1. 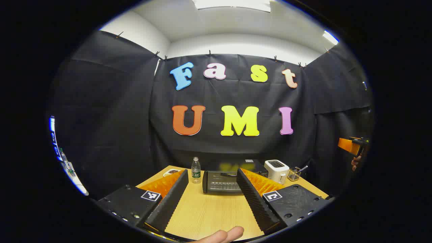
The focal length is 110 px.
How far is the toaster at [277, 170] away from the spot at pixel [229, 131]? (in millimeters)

526 millimeters

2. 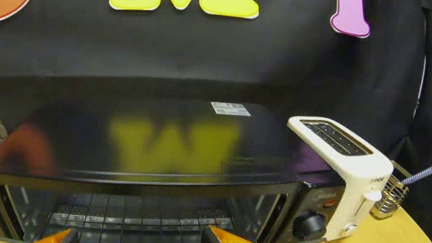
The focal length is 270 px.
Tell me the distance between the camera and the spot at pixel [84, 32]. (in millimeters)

I'd estimate 484 millimeters.

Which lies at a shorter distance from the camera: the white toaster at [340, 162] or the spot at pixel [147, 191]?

Going with the spot at pixel [147, 191].

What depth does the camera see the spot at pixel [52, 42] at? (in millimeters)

Depth: 468 millimeters.

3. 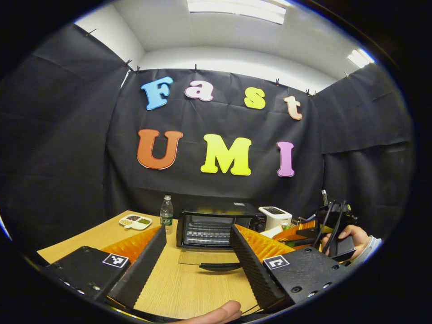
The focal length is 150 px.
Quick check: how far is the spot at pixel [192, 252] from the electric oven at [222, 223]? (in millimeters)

That's roughly 240 millimeters.

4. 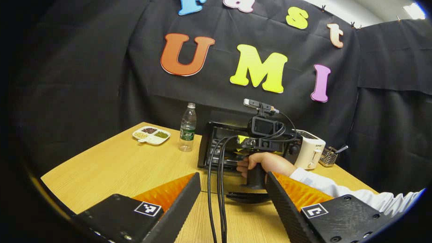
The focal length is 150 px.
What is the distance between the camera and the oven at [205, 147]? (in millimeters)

About 450 millimeters from the camera.

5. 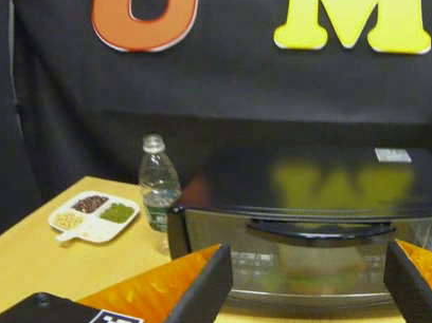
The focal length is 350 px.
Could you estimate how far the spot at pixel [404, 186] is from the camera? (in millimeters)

Depth: 326 millimeters.

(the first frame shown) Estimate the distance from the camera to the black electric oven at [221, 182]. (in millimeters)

The black electric oven at [221, 182] sits about 465 millimeters away.

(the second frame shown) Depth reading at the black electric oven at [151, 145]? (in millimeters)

Approximately 222 millimeters.

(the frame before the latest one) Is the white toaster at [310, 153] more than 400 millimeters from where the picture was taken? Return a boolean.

true

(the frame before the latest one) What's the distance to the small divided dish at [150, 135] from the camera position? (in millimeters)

Its depth is about 627 millimeters.

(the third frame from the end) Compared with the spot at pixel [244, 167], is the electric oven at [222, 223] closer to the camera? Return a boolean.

true

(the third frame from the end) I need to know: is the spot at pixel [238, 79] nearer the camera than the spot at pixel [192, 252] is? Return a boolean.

false

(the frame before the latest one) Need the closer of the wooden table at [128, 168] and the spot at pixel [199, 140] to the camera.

The wooden table at [128, 168] is nearer the lens.

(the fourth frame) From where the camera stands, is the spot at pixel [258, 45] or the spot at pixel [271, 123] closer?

The spot at pixel [271, 123] is closer to the camera.

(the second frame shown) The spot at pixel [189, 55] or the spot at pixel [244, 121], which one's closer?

The spot at pixel [244, 121] is nearer.

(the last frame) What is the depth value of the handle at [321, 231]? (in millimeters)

271 millimeters from the camera.

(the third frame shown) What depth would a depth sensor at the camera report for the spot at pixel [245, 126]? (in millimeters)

Maybe 1012 millimeters.

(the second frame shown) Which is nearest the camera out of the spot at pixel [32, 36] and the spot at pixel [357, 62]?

Pretty sure it's the spot at pixel [32, 36].

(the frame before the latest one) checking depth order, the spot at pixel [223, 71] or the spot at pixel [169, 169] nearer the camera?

It looks like the spot at pixel [169, 169] is nearer.

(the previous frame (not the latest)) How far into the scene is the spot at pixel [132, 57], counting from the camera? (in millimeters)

Looks like 749 millimeters.

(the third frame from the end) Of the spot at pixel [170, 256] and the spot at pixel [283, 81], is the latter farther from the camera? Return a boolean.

true

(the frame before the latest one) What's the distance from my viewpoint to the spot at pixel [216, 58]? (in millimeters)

Maybe 795 millimeters.

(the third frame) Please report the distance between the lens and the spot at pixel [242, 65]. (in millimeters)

Looks like 1155 millimeters.

